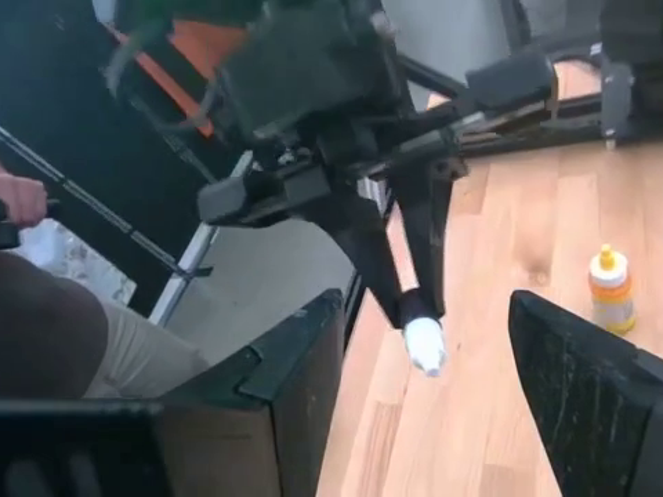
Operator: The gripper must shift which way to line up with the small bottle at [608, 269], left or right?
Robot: Hmm, right.
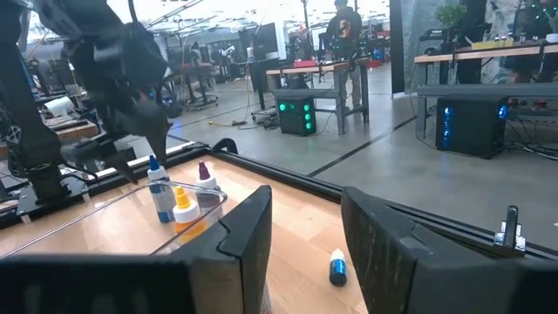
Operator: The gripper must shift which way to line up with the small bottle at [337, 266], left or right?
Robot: Hmm, right.
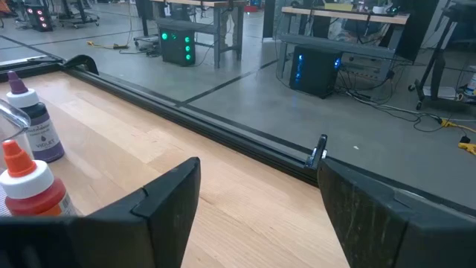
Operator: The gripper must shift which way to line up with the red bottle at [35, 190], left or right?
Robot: Hmm, left.
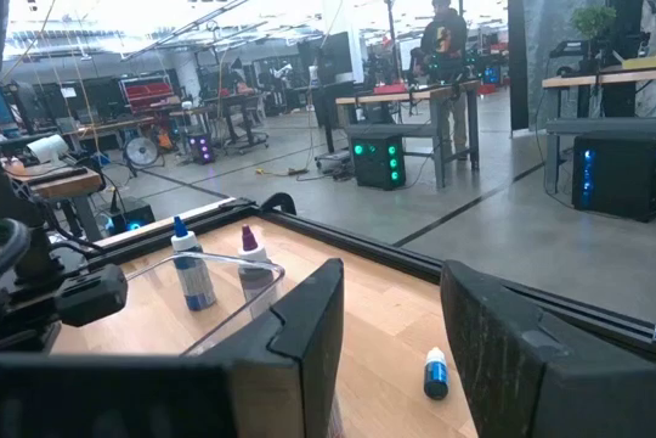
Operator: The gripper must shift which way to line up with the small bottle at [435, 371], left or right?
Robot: Hmm, right.
